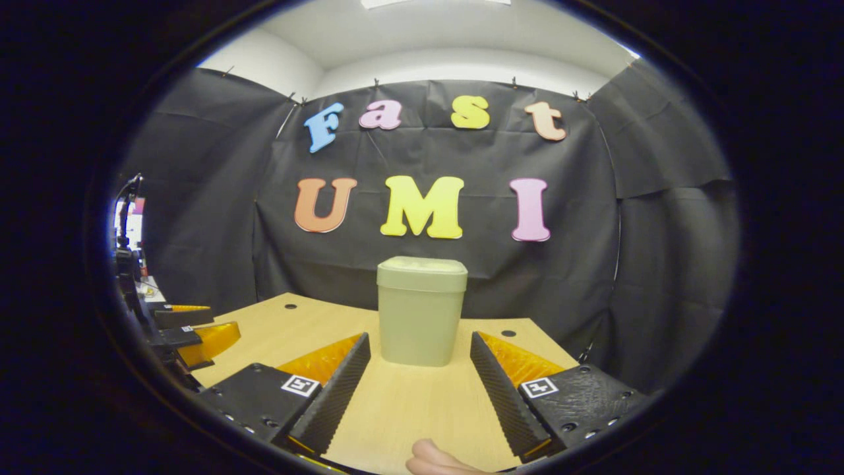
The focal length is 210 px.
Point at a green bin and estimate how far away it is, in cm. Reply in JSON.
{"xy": [421, 320], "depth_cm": 44.6}
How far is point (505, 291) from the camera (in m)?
0.811
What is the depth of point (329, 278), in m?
0.872
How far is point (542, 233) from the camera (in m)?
0.757
